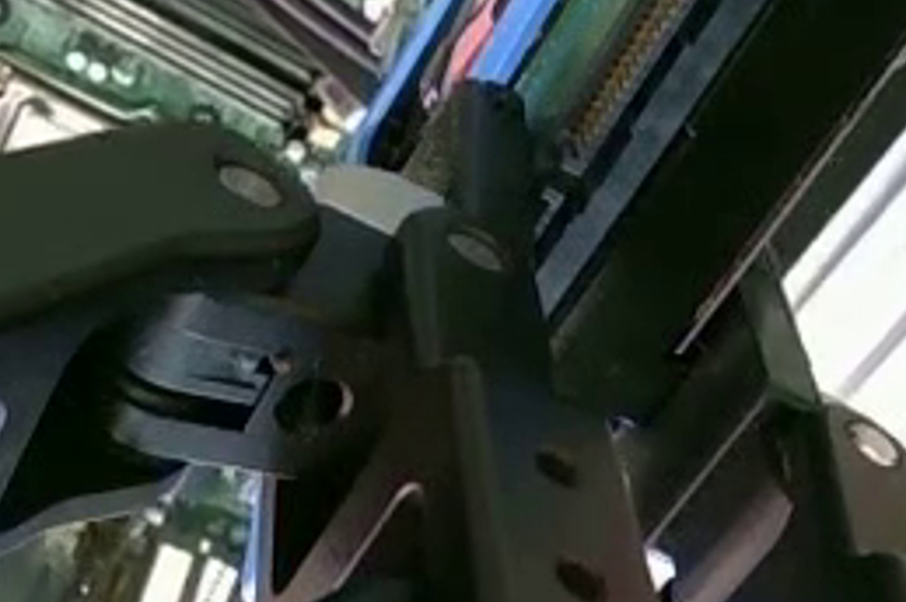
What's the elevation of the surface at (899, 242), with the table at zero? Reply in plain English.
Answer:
It's 0.0 centimetres up.
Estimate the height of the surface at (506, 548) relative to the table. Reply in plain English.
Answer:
Its height is 37.2 centimetres.
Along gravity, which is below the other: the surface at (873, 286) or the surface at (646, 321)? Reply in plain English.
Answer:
It's the surface at (873, 286).
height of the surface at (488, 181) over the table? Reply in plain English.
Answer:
Its height is 31.2 centimetres.
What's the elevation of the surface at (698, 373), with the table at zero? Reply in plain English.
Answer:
It's 31.6 centimetres up.
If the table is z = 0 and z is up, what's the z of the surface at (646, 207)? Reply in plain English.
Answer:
It's 31.0 centimetres up.
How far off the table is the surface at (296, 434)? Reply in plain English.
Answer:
Its height is 33.9 centimetres.
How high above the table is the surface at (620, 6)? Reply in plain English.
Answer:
Its height is 30.0 centimetres.
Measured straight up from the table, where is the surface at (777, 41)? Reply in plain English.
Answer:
Its height is 31.1 centimetres.
